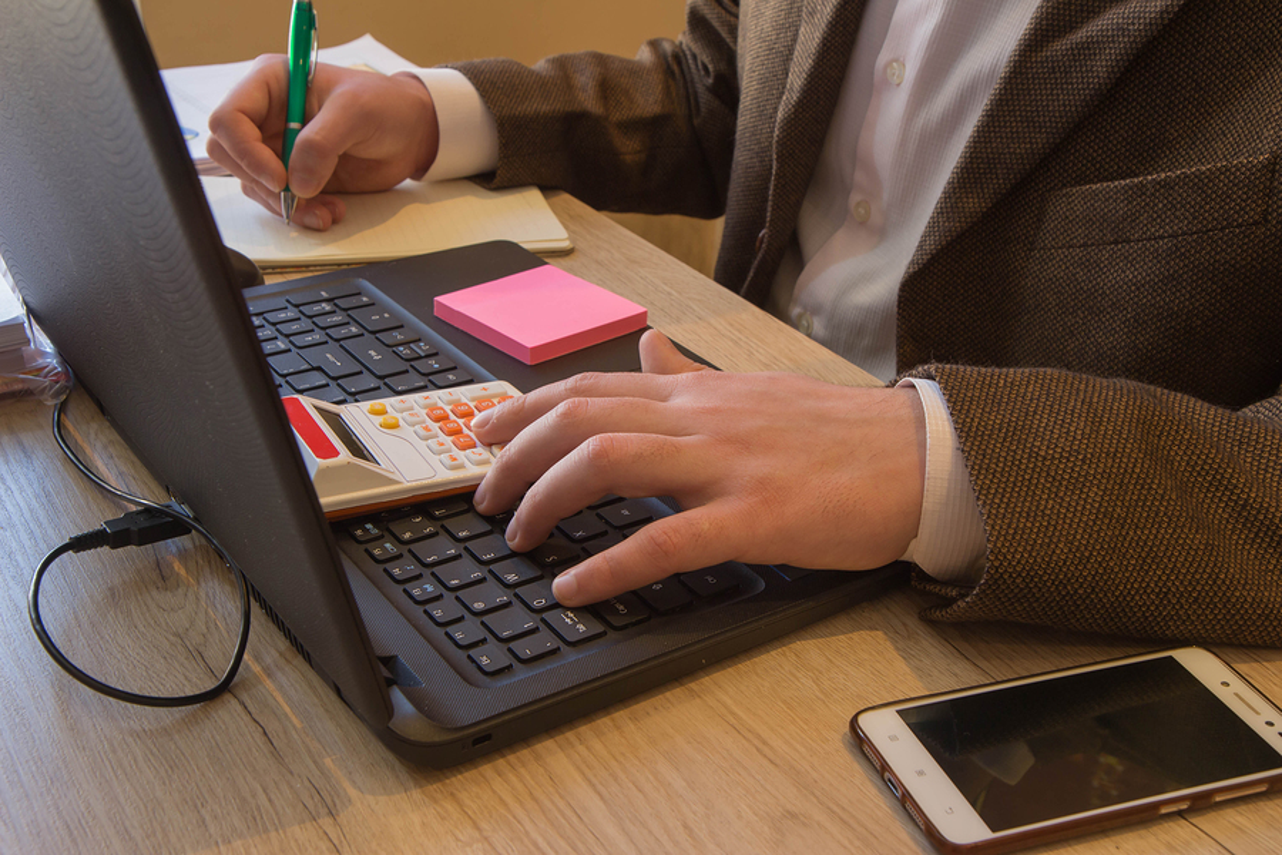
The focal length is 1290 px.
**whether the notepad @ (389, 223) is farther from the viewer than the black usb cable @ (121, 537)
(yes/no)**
Yes.

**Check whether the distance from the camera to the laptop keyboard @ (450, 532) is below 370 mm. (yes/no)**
No.

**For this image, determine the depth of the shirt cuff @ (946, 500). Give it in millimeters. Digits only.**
541

